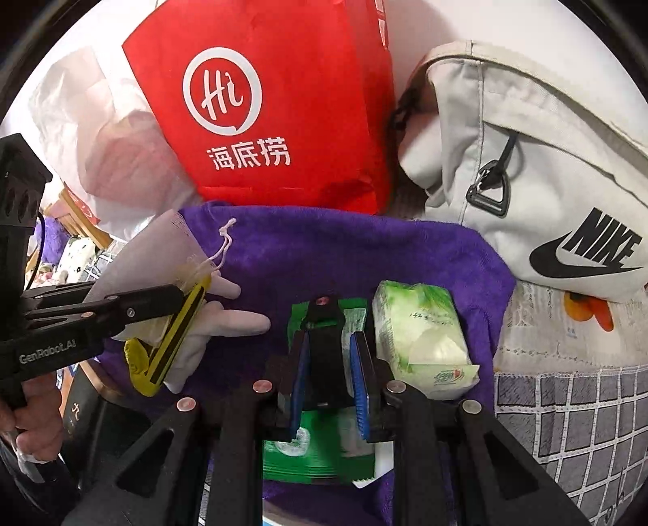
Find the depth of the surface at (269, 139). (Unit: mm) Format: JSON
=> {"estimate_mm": 178}
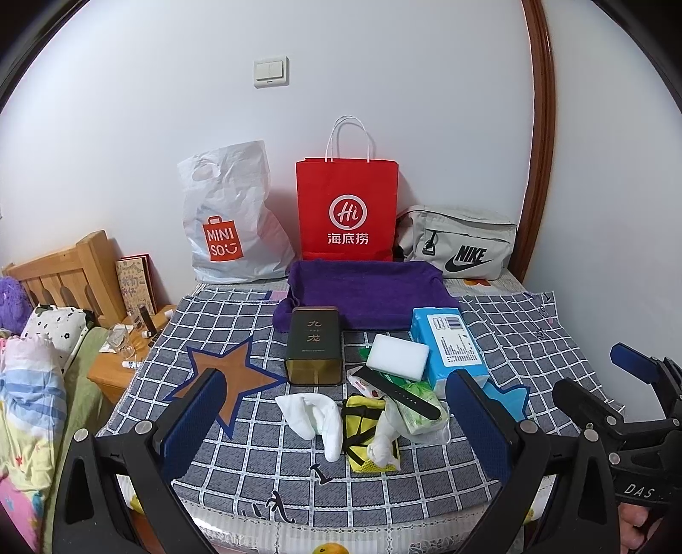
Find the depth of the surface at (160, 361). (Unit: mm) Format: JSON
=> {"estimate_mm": 385}
